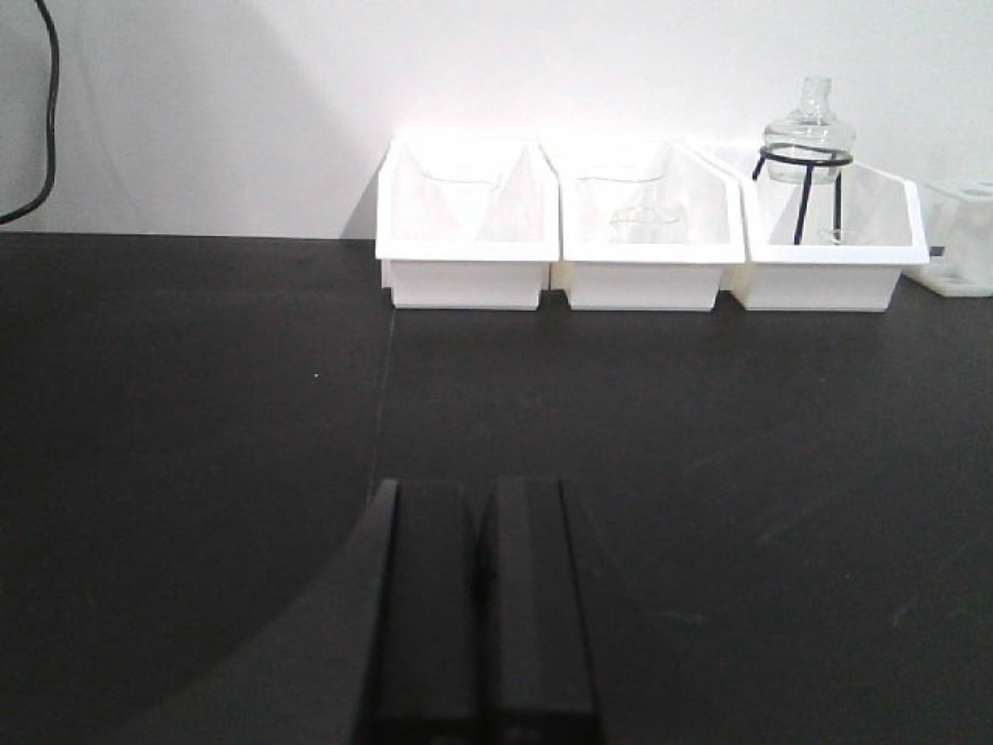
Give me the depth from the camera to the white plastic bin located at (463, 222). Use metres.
around 0.811 metres
